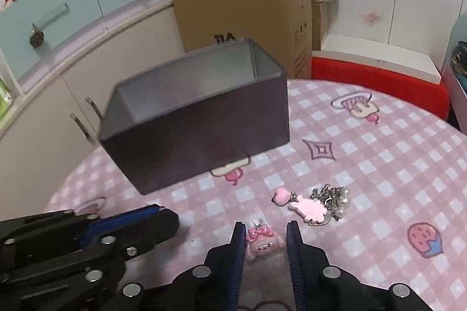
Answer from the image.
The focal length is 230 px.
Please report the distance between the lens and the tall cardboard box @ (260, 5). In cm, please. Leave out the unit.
57.4

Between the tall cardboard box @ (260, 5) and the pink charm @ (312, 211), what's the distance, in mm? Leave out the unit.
680

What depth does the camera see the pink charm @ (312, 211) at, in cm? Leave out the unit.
15.5

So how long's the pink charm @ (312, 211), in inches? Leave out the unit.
1.0

